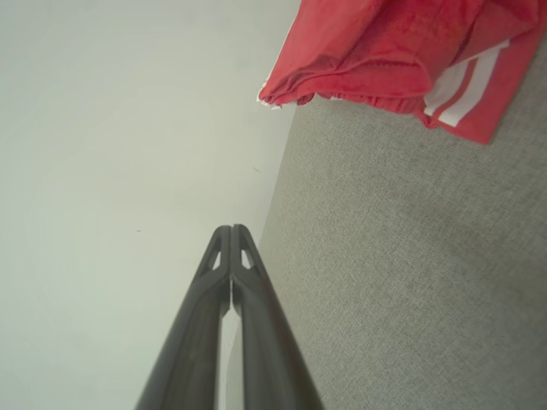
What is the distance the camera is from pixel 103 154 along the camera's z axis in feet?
1.728

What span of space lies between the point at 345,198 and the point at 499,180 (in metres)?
0.128

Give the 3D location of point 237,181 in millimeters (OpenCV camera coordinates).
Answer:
(-79, -50, 603)

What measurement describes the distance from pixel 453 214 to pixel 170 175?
52.0 cm

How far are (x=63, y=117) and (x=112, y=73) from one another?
0.125 metres

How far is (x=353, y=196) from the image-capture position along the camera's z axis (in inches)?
9.84

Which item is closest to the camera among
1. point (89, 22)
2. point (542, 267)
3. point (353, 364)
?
point (542, 267)

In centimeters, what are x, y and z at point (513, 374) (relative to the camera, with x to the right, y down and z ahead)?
(10.4, 7.3, 12.1)

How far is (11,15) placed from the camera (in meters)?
0.398

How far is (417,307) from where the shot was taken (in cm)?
17.0

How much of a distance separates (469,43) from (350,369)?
0.215 m

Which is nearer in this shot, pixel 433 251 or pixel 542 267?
pixel 542 267

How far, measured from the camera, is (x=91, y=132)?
507 mm

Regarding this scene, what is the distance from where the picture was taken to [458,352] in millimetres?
144

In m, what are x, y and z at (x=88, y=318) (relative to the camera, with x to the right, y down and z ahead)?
(-0.485, 0.298, 0.657)

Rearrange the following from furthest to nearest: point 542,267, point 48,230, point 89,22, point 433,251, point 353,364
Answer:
point 48,230 → point 89,22 → point 353,364 → point 433,251 → point 542,267

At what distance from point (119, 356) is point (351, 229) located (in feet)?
2.645

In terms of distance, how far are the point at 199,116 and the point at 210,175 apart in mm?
119

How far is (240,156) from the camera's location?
58.4cm

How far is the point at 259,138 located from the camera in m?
0.577

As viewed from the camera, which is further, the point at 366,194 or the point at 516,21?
the point at 366,194

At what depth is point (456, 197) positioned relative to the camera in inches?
6.32
